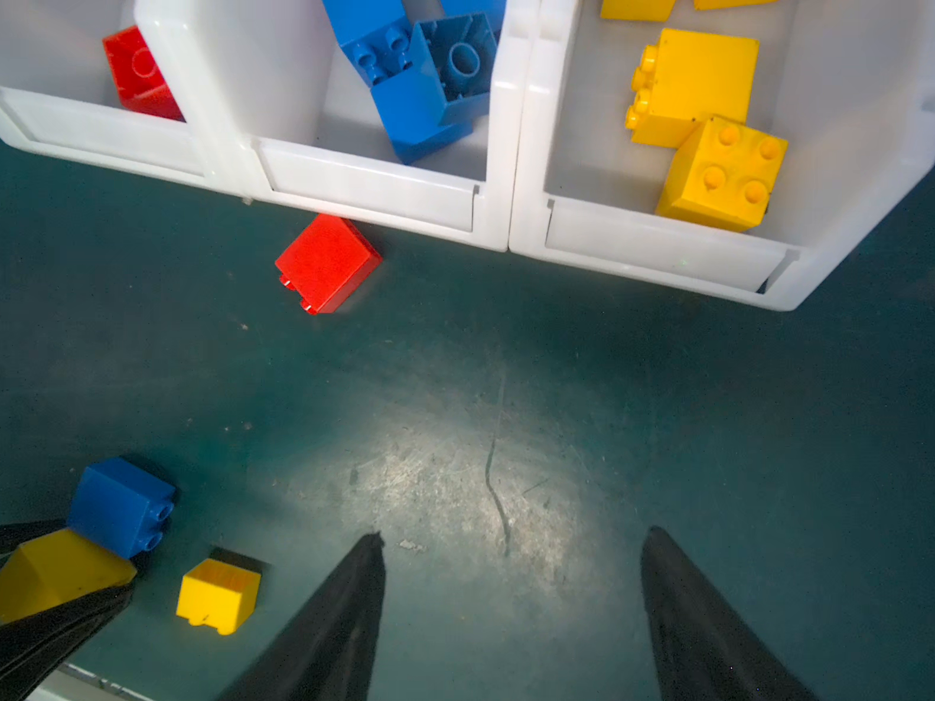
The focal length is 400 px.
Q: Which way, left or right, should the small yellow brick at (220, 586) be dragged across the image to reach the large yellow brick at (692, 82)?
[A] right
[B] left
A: A
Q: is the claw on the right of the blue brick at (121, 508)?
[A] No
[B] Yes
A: B
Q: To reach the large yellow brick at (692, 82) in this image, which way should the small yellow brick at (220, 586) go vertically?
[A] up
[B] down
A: A
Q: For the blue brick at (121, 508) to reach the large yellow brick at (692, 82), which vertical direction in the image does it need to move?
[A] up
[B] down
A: A
